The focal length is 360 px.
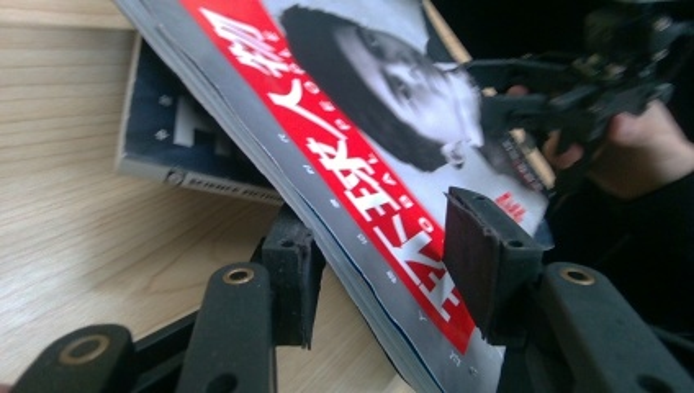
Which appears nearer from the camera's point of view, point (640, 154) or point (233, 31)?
point (233, 31)

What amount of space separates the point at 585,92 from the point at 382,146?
17.9 cm

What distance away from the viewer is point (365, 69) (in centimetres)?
18.4

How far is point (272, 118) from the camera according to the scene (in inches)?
4.24

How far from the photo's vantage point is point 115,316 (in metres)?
0.119

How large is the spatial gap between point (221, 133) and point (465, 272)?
8.6 cm

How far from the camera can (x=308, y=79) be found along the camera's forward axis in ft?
0.479

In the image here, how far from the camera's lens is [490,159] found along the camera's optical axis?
0.742 ft

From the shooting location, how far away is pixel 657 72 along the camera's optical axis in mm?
249

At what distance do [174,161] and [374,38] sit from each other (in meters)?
0.154

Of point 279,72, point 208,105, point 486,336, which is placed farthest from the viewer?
point 279,72

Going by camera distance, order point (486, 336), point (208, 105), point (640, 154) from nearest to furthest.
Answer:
1. point (486, 336)
2. point (208, 105)
3. point (640, 154)

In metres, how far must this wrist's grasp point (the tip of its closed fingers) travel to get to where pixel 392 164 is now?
0.045

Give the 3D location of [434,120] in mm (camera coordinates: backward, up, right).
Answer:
(-204, 43, 51)

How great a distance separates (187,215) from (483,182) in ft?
0.512

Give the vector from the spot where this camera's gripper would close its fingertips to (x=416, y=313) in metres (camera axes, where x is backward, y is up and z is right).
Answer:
(0.000, -0.031, 0.012)

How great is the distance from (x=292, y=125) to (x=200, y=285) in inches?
3.12

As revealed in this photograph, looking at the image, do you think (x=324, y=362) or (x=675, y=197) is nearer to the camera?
(x=324, y=362)

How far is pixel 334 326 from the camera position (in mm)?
170

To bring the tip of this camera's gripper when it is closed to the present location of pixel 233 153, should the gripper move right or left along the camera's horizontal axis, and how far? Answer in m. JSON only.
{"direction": "left", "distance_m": 0.047}

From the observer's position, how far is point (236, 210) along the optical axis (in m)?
0.166

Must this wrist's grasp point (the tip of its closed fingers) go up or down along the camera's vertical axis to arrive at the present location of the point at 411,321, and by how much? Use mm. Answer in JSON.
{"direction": "down", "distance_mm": 32}

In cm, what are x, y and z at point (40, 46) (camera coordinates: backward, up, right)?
(-14.5, 6.2, -12.6)

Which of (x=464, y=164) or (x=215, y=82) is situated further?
(x=464, y=164)

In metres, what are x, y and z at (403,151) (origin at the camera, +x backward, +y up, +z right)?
(-0.164, 0.020, 0.026)

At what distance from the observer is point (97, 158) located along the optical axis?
0.139 meters
